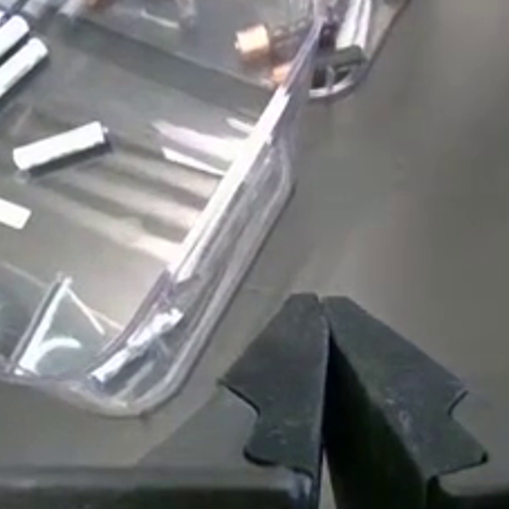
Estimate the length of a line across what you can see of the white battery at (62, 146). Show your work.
True size ≈ 4.6 cm
Endpoints: (14, 163), (106, 131)
Size in pixels = √((106 − 14)² + (163 − 131)²) = 97 px
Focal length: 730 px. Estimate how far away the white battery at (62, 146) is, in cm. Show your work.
Depth = focal length × true size ÷ size in pixels = 730 × 4.6 ÷ 97 = 34.6 cm
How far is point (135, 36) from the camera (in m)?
0.38
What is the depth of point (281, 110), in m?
0.23
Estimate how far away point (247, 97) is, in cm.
35.7
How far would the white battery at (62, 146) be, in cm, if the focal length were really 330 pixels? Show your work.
Depth = focal length × true size ÷ size in pixels = 330 × 4.6 ÷ 97 = 15.6 cm
